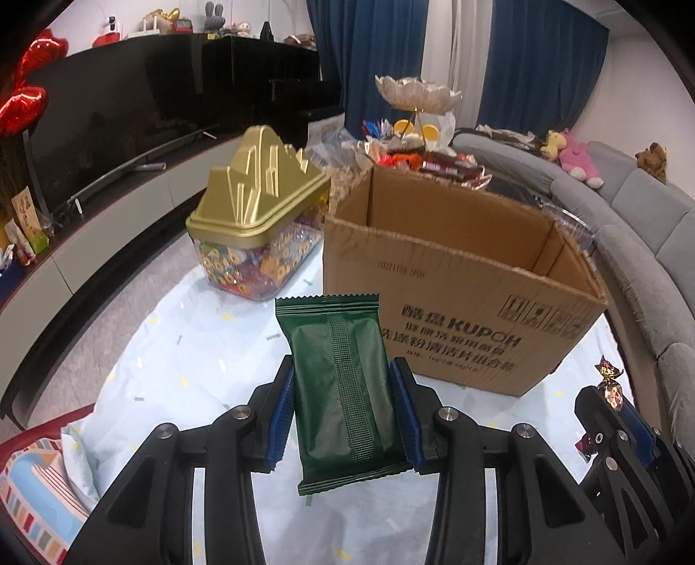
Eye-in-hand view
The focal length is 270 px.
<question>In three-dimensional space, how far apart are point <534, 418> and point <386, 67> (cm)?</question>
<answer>263.2</answer>
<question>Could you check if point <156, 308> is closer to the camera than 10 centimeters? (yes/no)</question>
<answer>no</answer>
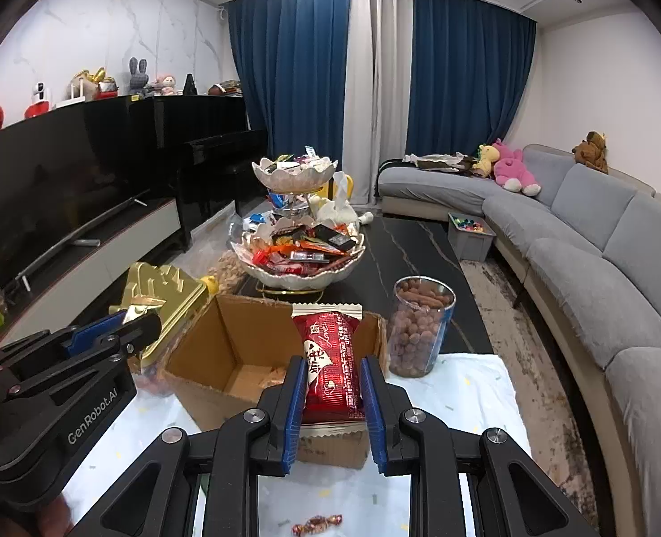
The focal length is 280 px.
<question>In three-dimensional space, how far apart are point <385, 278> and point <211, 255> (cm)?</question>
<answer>42.3</answer>
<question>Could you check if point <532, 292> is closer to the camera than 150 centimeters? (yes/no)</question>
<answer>yes</answer>
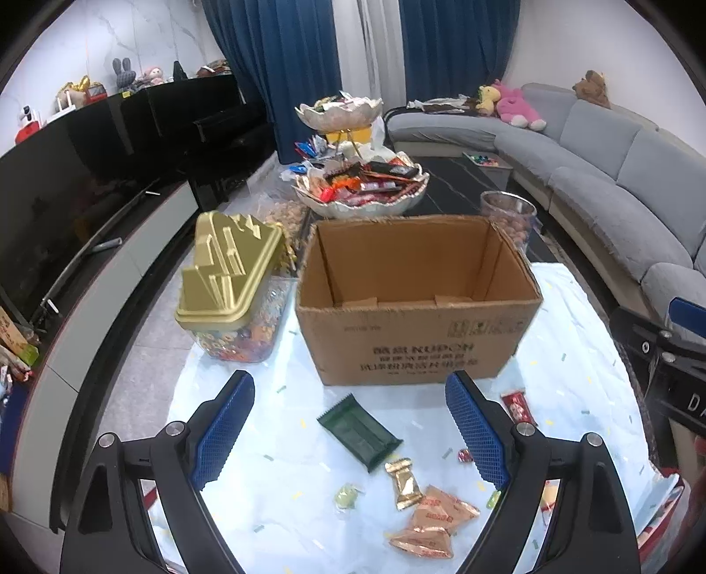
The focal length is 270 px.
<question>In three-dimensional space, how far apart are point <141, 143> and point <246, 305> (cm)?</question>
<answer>173.5</answer>
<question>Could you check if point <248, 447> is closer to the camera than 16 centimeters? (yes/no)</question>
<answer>no</answer>
